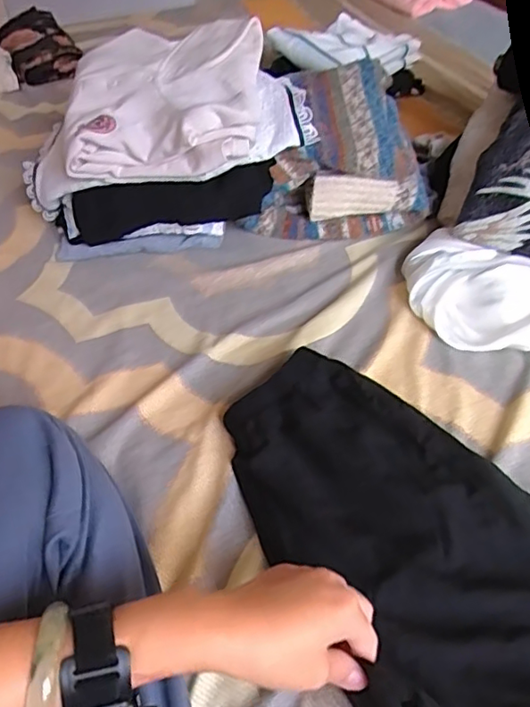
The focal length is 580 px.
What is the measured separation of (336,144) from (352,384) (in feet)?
1.095

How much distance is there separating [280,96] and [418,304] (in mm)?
324

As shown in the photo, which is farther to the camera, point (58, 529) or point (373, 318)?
point (373, 318)

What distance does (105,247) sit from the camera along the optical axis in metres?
0.787

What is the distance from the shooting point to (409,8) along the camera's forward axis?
139.9 cm

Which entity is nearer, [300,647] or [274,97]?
[300,647]

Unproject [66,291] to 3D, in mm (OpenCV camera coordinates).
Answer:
(-257, -80, 751)

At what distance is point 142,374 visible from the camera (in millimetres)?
644

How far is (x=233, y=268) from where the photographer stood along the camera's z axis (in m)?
0.767

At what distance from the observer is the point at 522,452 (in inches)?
22.10

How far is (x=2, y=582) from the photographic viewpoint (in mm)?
377

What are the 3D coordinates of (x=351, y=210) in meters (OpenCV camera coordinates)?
(0.116, -0.193, 0.778)

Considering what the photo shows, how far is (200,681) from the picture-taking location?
44.2 cm

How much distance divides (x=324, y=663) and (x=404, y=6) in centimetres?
151.1

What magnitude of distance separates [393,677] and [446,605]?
0.088m

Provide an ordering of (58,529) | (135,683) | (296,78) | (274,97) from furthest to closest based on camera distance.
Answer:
(296,78) > (274,97) > (58,529) > (135,683)

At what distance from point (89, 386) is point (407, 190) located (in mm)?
467

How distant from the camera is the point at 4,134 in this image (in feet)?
3.380

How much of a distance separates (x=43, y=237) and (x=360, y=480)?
0.577 metres

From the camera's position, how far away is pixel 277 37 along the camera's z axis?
105.1 cm

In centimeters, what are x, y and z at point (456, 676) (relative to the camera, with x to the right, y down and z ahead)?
(13.7, 23.1, 42.4)

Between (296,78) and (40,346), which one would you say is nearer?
(40,346)

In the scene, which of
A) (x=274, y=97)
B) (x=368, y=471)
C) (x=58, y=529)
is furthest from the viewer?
(x=274, y=97)
